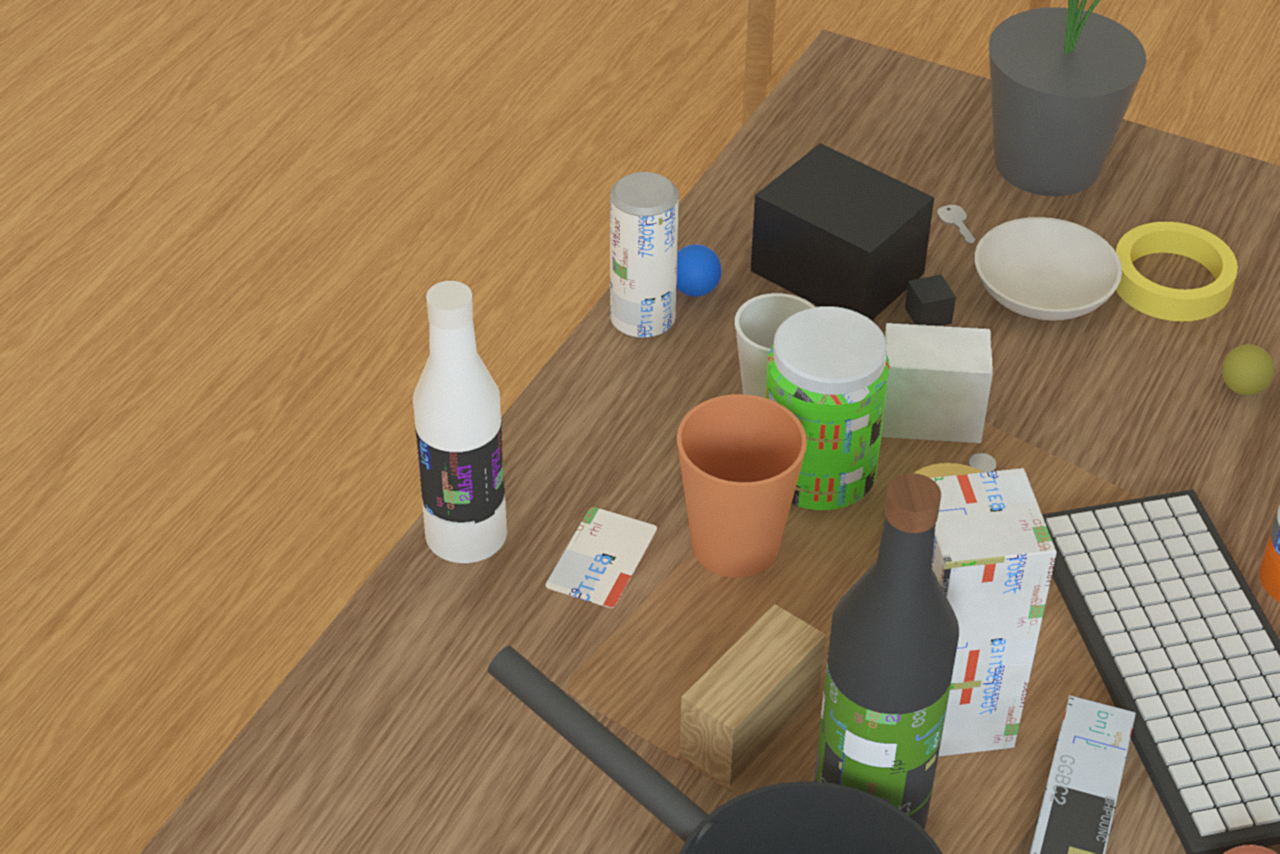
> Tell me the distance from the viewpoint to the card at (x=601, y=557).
5.1 feet
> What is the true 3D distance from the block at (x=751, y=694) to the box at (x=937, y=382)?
1.1 feet
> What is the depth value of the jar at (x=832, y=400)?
4.9 feet
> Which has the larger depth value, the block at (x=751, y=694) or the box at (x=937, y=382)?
The box
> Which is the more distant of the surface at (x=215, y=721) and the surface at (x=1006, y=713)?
The surface at (x=215, y=721)
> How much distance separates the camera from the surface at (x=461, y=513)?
5.0 feet
